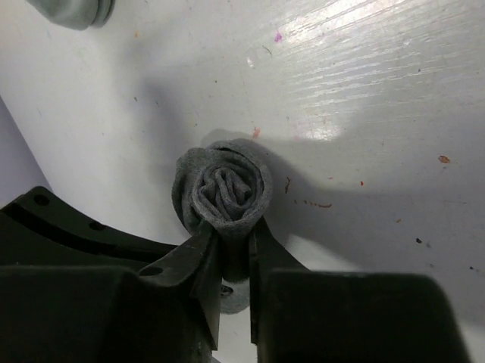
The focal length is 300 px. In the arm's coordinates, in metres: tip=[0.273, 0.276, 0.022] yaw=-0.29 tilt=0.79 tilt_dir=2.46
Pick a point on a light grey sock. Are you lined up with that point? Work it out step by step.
Light grey sock: at (223, 185)
Where the gripper would land, going straight down: (255, 205)
Gap right in the picture ≈ -0.001 m
Gap up in the picture ≈ 0.023 m
Picture right, in the arm's axes = (cos(yaw), sin(yaw)) = (cos(-0.29), sin(-0.29)) = (0.958, -0.286)
Picture up, in the arm's axes = (-sin(yaw), cos(yaw)) = (0.286, 0.958)
Move = gap right * picture right + gap up * picture up = -0.001 * (0.958, -0.286) + 0.023 * (0.286, 0.958) = (0.006, 0.022) m
Goal = tip + move = (0.273, 0.276) + (0.006, 0.022) = (0.279, 0.298) m
Distance to move = sqrt(0.006^2 + 0.022^2) = 0.023 m
Lined up (within 0.02 m)? 0.023 >= 0.02, so no
